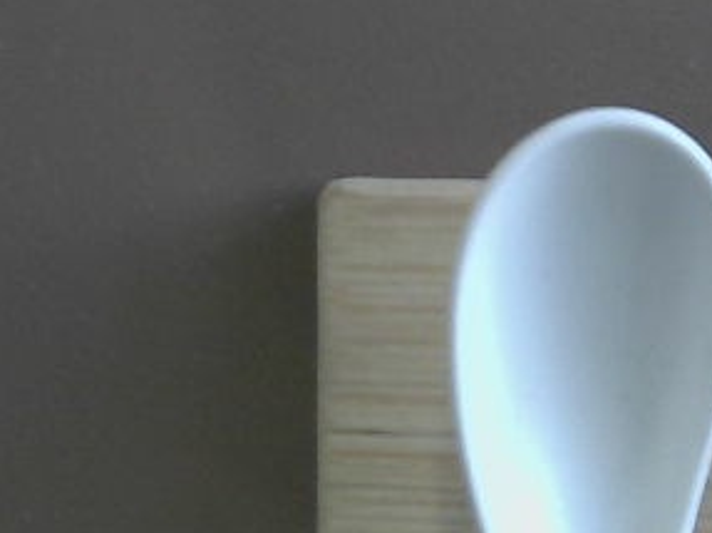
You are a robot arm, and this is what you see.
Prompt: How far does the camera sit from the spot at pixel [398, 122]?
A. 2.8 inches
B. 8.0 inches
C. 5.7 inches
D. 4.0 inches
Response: B. 8.0 inches

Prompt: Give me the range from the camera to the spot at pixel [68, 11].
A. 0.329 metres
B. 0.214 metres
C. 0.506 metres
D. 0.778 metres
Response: B. 0.214 metres

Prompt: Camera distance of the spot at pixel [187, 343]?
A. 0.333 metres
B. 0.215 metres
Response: B. 0.215 metres

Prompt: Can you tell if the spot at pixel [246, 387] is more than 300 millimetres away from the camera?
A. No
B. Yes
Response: A. No

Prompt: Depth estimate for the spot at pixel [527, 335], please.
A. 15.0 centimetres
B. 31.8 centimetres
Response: A. 15.0 centimetres

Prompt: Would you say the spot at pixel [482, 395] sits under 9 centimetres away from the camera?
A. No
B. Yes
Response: A. No

